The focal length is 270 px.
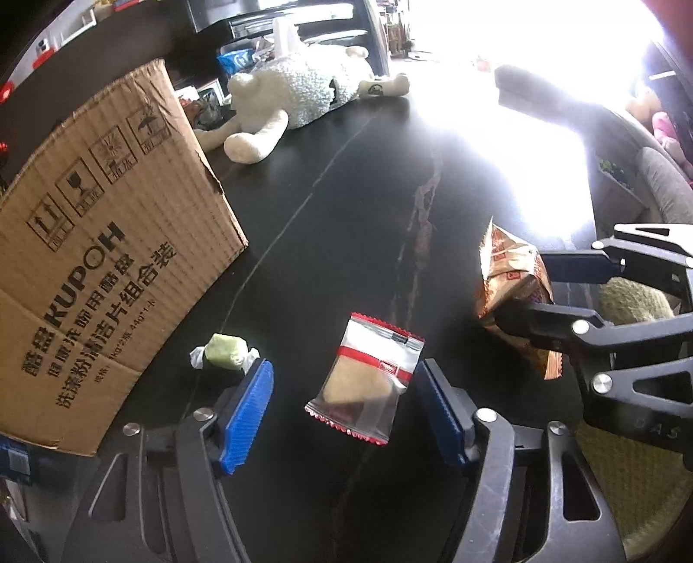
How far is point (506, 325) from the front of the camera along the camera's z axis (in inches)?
4.18

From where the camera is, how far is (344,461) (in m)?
0.114

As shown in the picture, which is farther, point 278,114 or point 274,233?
point 278,114

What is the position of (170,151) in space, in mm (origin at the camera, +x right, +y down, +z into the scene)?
(-86, -72, 98)

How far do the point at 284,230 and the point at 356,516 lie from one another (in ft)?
0.640

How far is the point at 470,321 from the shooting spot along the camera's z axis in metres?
0.143

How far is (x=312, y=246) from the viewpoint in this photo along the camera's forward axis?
0.608ft

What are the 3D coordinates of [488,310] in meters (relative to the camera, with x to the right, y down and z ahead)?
(0.061, 0.007, 0.101)

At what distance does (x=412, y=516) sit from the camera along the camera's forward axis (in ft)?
0.309

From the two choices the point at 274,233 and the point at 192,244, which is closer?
the point at 192,244

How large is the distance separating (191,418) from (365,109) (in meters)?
0.397

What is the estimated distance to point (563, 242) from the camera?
162mm

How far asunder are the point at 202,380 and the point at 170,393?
0.029m

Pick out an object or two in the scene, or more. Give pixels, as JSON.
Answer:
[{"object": "clear packet", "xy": [368, 381]}, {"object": "cardboard box", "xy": [108, 243]}]

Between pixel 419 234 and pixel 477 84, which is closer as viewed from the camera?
pixel 419 234

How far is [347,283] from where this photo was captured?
0.547ft

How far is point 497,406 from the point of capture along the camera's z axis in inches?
4.57

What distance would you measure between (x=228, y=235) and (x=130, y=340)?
9.8 centimetres
